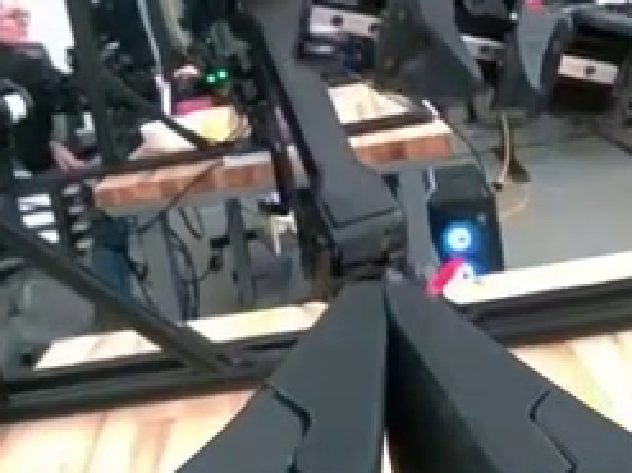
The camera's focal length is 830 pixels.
Question: Order pixel (369, 149) and pixel (157, 336) by distance to the camera: which is closest? Reply in plain English.
Answer: In the depth comparison of pixel (369, 149) and pixel (157, 336), the closer one is pixel (157, 336).

Question: Order pixel (502, 464) and pixel (88, 149) by distance to the camera: which is closest? Reply in plain English.
Answer: In the depth comparison of pixel (502, 464) and pixel (88, 149), the closer one is pixel (502, 464).

Question: Order pixel (252, 131) and pixel (369, 451) by distance to the camera: which is closest? Reply in plain English.
Answer: In the depth comparison of pixel (252, 131) and pixel (369, 451), the closer one is pixel (369, 451).

Question: If I'm looking through this camera, how far away is pixel (52, 254)? [centimetres] Reply in plain English.
Answer: In this image, the depth of pixel (52, 254) is roughly 75.4 centimetres.

